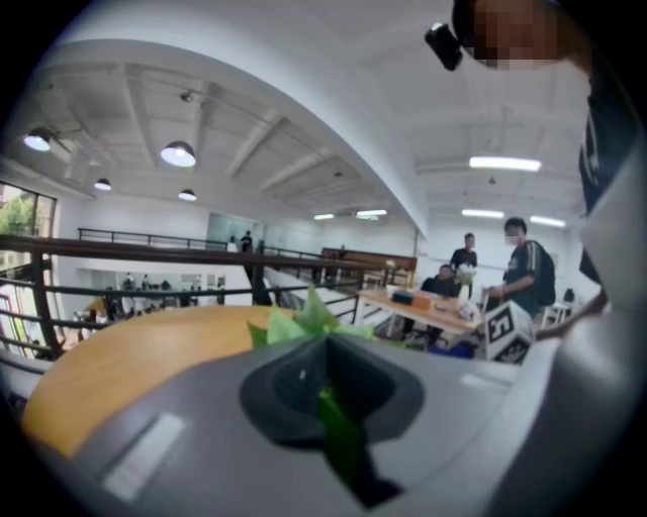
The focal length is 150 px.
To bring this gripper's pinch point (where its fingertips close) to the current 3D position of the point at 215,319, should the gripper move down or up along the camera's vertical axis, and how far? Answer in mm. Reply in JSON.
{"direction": "down", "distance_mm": 192}

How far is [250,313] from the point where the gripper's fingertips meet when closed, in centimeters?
64.9

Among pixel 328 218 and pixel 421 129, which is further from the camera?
pixel 328 218

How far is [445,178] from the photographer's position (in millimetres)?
2969

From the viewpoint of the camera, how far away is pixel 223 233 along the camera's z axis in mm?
5181

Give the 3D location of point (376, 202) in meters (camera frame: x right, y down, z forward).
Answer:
(1.928, -2.126, 5.372)

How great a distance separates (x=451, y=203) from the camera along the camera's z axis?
373.9 centimetres

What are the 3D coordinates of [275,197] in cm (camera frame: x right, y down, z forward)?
(-219.5, -272.2, 628.3)

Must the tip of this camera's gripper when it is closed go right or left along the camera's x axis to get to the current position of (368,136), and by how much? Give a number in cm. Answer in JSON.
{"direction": "right", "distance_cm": 50.7}

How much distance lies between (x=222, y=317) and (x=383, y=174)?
224.8 centimetres

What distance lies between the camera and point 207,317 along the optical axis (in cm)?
50.7

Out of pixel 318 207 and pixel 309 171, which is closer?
pixel 309 171

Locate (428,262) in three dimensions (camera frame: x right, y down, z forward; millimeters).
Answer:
(3600, 113, 4747)

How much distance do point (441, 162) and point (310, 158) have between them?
10.628ft

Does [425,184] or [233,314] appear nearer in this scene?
[233,314]

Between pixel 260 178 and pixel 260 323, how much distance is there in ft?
19.498

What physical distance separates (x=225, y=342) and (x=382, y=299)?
112.4 cm

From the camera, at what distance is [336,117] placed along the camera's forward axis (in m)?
1.094

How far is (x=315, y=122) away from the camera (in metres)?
1.012

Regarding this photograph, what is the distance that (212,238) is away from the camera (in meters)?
4.887

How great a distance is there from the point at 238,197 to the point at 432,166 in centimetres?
629.3

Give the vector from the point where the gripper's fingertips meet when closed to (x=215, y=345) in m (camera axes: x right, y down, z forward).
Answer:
(-0.355, 0.224, 0.274)

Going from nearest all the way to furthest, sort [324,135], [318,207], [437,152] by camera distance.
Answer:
[324,135]
[437,152]
[318,207]

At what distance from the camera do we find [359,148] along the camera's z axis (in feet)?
4.542

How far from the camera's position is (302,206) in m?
7.037

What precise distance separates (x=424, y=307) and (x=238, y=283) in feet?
14.123

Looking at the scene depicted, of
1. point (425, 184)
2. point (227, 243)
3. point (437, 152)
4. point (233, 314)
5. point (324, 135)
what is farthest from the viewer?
point (227, 243)
